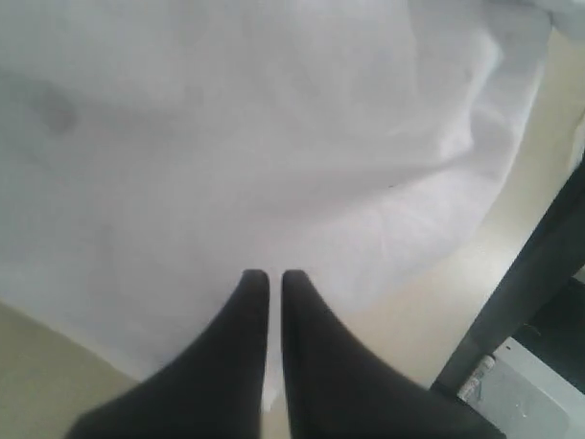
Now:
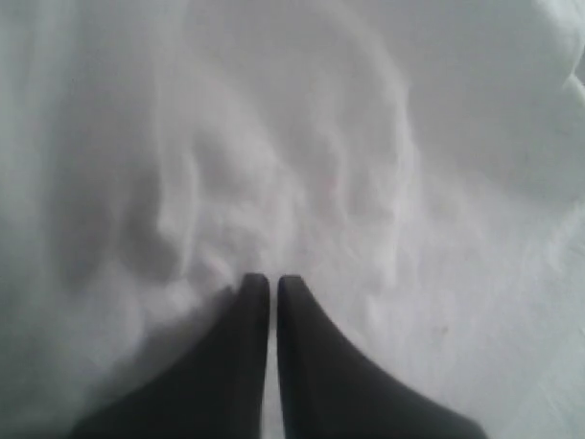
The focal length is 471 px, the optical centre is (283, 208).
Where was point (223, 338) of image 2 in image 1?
on the gripper
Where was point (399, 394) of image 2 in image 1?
on the gripper
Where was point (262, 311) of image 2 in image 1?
on the gripper
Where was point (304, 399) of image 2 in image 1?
on the gripper
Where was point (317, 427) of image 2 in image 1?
on the gripper
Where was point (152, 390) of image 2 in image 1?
on the gripper
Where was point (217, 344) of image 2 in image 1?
on the gripper
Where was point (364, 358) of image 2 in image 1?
on the gripper
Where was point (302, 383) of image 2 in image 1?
on the gripper
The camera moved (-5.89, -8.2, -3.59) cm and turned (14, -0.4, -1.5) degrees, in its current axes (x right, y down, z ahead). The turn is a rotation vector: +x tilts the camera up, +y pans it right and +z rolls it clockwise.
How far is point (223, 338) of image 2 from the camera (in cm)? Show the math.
Match in image 1: it moves with the camera, so can't triangulate
Depth ≈ 8.3 cm
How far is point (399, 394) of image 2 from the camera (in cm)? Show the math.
Match in image 1: it moves with the camera, so can't triangulate
Depth ≈ 6.3 cm
